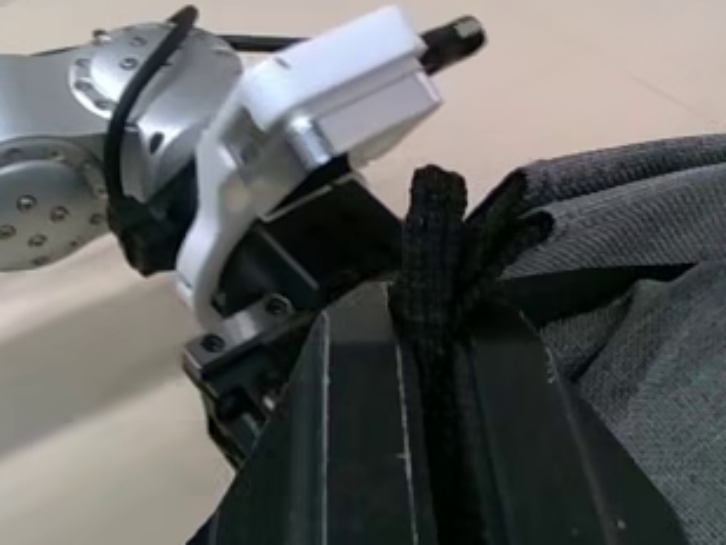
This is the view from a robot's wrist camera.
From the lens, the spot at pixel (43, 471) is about 29.9 centimeters away.
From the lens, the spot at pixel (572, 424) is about 7.2 centimeters away.
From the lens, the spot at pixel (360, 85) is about 18.8 centimeters away.
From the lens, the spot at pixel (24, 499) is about 29.2 centimeters away.
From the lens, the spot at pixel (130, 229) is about 27.1 centimeters away.
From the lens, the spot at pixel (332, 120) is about 18.8 centimeters away.
